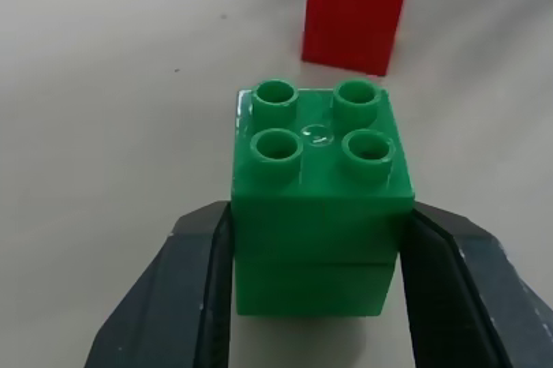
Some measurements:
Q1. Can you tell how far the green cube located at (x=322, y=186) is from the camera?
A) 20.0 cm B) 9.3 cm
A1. B

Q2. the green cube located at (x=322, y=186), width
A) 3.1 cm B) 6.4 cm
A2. A

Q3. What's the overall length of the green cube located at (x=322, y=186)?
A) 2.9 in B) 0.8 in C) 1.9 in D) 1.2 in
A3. C

